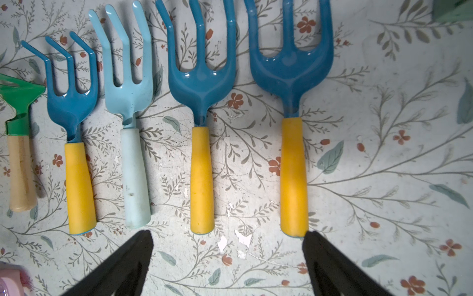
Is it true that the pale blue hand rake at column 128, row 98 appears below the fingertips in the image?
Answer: No.
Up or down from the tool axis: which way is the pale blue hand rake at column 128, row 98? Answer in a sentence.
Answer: In the tool frame, pointing straight at the pale blue hand rake at column 128, row 98 requires the gripper to move up.
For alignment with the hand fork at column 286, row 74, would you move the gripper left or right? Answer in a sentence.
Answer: To line up with the hand fork at column 286, row 74, the gripper must shift right.
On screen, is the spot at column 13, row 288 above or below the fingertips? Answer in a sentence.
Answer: The spot at column 13, row 288 appears below the fingertips in the image.
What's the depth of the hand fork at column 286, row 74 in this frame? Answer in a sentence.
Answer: The hand fork at column 286, row 74 is at a depth of 15.5 cm.
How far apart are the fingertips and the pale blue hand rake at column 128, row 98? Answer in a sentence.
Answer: The pale blue hand rake at column 128, row 98 lies roughly 18.0 cm from the fingertips.
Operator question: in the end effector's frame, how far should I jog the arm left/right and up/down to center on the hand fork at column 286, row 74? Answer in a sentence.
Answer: Aligning the claw with the hand fork at column 286, row 74 in the end effector's frame takes 5.1 cm to the right and 7.4 cm up.
